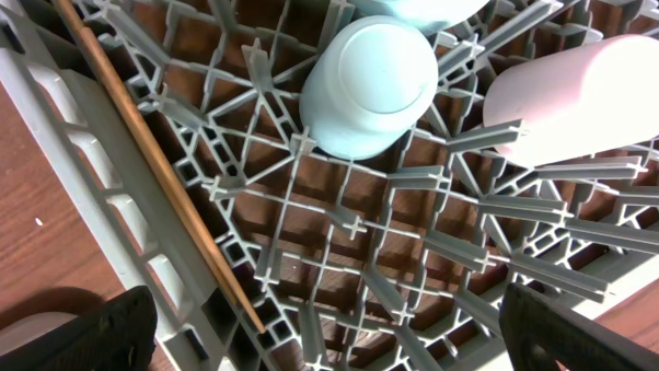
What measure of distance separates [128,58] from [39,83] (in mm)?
75

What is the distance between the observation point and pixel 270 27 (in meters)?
0.265

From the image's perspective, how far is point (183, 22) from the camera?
25.8 cm

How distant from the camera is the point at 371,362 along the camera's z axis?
0.942ft

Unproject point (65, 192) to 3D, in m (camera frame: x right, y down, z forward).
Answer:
(-0.196, 0.005, 0.256)

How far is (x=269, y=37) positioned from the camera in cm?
25.3

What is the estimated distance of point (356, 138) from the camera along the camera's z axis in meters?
0.198

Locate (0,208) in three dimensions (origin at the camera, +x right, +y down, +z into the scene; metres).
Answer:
(-0.241, 0.017, 0.251)

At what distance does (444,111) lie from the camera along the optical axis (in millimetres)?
282

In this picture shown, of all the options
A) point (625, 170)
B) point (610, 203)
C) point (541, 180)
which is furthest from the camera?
point (610, 203)

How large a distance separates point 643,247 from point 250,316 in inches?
10.54

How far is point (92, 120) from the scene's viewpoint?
0.667 ft

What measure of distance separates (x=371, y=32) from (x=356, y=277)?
185 millimetres

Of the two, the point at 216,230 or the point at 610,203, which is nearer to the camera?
the point at 216,230

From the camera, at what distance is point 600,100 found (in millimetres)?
189

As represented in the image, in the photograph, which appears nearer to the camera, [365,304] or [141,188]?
[141,188]

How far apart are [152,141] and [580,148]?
274 millimetres
